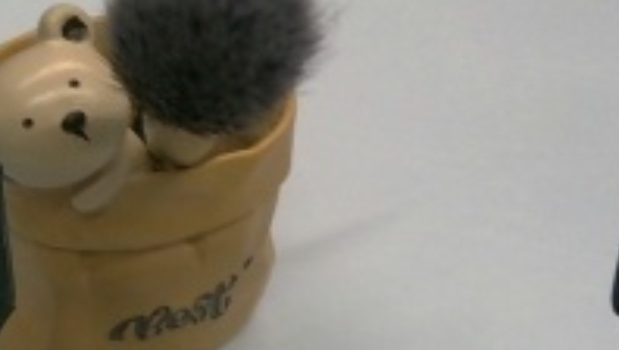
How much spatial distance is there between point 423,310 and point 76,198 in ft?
0.435

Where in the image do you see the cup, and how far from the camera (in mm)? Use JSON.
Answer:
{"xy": [132, 251], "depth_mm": 144}

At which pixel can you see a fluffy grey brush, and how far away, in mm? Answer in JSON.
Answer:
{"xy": [211, 39], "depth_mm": 78}

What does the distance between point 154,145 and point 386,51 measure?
0.230 m

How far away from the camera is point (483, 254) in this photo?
0.816 feet

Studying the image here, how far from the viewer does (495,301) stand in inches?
9.20

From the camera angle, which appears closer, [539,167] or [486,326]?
[486,326]

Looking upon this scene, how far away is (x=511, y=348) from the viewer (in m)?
0.220

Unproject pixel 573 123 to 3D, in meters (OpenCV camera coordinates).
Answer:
(0.122, -0.024, 0.327)

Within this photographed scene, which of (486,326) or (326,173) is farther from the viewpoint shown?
(326,173)

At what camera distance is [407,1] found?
39.4cm

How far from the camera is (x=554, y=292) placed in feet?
0.796

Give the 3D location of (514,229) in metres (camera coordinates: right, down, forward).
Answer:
(0.076, 0.020, 0.263)

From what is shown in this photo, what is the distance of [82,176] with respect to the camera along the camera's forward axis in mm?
122

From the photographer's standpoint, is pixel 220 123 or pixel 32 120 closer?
pixel 220 123

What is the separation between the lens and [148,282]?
15.1 centimetres

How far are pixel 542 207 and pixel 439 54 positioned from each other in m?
0.112

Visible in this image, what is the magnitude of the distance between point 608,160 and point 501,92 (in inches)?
2.28

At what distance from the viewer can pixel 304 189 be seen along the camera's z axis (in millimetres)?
257
